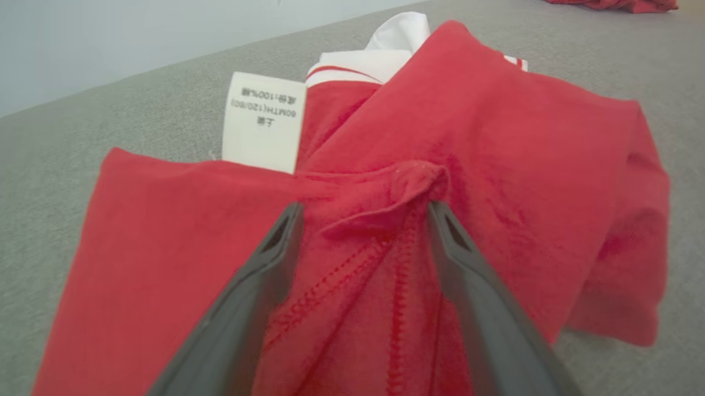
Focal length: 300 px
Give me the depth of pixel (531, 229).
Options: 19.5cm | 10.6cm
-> 10.6cm
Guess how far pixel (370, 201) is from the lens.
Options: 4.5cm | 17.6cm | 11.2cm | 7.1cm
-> 11.2cm
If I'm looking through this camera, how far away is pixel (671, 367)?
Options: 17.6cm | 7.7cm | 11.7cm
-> 11.7cm
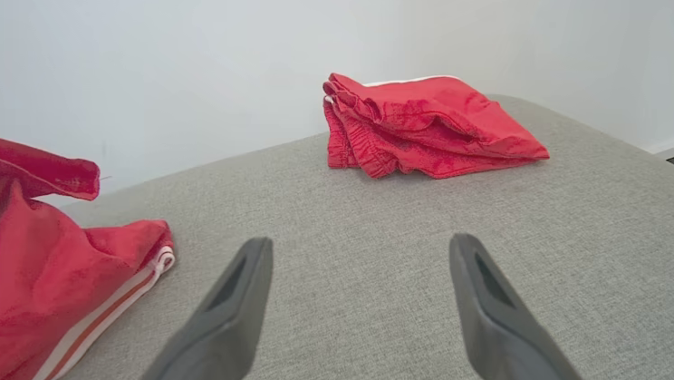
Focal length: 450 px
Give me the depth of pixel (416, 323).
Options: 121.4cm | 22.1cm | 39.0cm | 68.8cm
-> 22.1cm
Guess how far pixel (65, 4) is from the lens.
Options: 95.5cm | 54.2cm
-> 54.2cm
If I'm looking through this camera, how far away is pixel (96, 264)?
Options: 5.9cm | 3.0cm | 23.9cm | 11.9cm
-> 23.9cm
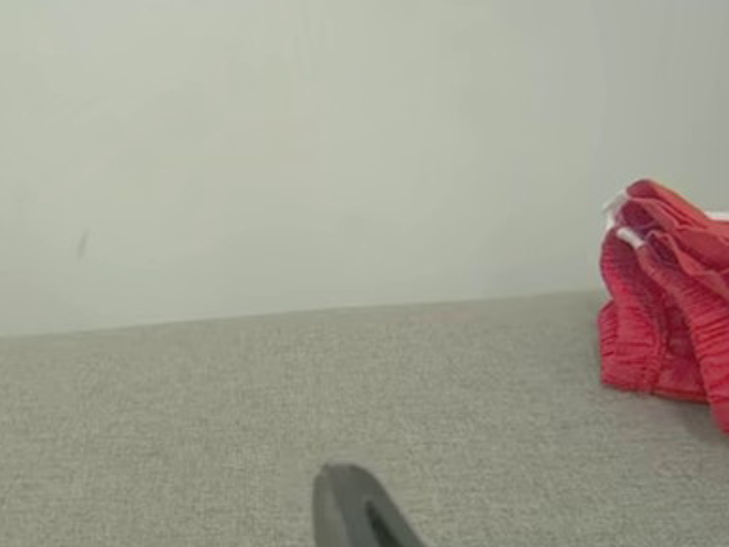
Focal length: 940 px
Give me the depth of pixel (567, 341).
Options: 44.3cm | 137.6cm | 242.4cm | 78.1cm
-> 44.3cm
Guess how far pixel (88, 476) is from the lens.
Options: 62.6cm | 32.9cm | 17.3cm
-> 32.9cm
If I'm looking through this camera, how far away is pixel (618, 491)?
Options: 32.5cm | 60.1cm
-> 32.5cm
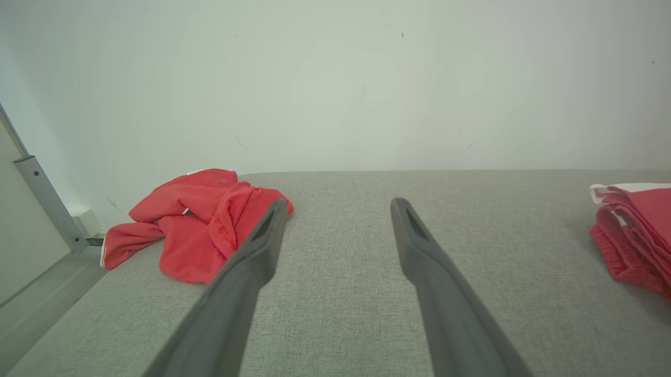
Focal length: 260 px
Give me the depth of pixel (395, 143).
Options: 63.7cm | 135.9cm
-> 63.7cm
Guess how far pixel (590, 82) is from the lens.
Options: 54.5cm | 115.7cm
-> 54.5cm
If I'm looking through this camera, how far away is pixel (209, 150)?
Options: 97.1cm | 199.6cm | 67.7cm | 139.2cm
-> 67.7cm
